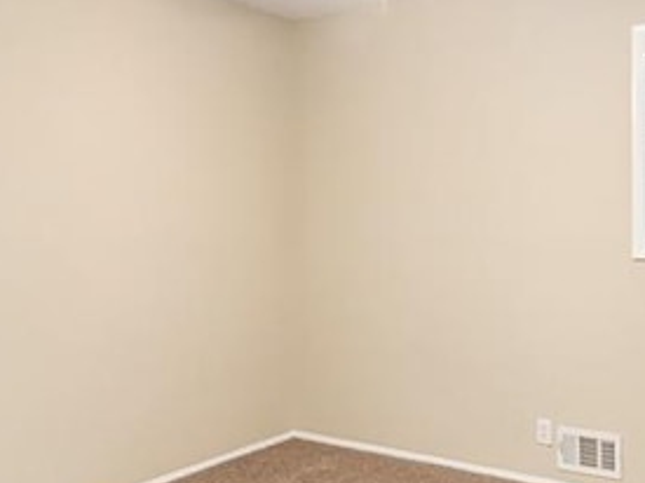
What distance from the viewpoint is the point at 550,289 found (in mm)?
3451

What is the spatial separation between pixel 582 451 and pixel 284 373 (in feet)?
6.06

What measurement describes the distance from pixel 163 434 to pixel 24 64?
1.82 meters

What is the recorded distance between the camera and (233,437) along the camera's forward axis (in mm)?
4171

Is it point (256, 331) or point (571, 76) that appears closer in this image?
point (571, 76)

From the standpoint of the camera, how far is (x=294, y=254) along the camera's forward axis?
452 cm

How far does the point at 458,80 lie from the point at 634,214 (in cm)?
118

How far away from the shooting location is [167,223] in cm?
385

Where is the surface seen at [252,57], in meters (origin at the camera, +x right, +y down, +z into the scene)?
(-0.37, -1.04, 4.29)

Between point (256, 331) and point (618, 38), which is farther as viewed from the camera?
point (256, 331)

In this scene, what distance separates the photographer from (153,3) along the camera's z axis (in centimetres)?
375

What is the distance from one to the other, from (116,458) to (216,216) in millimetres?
1305

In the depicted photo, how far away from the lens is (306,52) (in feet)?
14.7

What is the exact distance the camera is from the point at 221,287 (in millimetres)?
4122

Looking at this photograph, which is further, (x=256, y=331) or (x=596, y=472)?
(x=256, y=331)

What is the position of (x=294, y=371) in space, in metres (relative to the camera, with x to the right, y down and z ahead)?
(-0.15, 0.78, 4.50)

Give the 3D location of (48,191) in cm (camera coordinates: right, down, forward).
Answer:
(-114, -21, 335)

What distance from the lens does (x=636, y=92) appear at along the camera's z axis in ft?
10.3

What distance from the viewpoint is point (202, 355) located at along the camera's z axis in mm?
4019

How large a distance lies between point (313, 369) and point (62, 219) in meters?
1.72

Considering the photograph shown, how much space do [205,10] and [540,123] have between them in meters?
1.84
